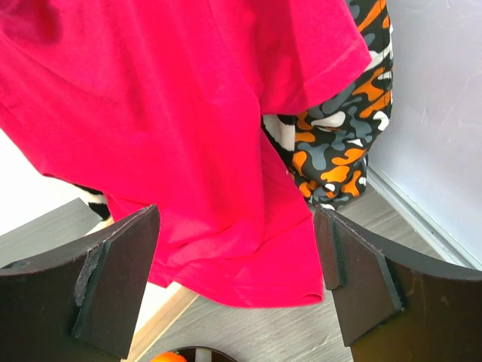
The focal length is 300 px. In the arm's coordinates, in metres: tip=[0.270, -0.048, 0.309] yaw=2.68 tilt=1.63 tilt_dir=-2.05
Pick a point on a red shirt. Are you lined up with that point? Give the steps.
Red shirt: pixel (236, 215)
Going straight down, the gripper lands at: (316, 355)
Gap right in the image ≈ -0.073 m
Gap up in the image ≈ 0.160 m
Image right, in the arm's axes = (cos(yaw), sin(yaw)) = (cos(2.68), sin(2.68)) = (-0.895, 0.445)
Image up, in the arm's axes = (-sin(yaw), cos(yaw)) = (-0.445, -0.895)
Move = gap right · image right + gap up · image up = -0.073 · (-0.895, 0.445) + 0.160 · (-0.445, -0.895) = (-0.006, -0.176) m
Target = tip + move = (0.270, -0.048) + (-0.006, -0.176) = (0.264, -0.224) m
Length of the move = √((-0.006)² + (-0.176)²) = 0.176 m
Lined up (within 0.02 m)? 0.176 ≥ 0.02, so no
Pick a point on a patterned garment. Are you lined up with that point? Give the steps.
Patterned garment: pixel (339, 143)
Going straight down, the gripper lands at: (316, 355)
Gap right in the image ≈ 0.086 m
Gap up in the image ≈ 0.235 m
Image right, in the arm's axes = (cos(yaw), sin(yaw)) = (cos(2.68), sin(2.68)) = (-0.895, 0.445)
Image up, in the arm's axes = (-sin(yaw), cos(yaw)) = (-0.445, -0.895)
Move = gap right · image right + gap up · image up = 0.086 · (-0.895, 0.445) + 0.235 · (-0.445, -0.895) = (-0.182, -0.172) m
Target = tip + move = (0.270, -0.048) + (-0.182, -0.172) = (0.088, -0.220) m
Length of the move = √((-0.182)² + (-0.172)²) = 0.250 m
Lined up (within 0.02 m)? 0.250 ≥ 0.02, so no
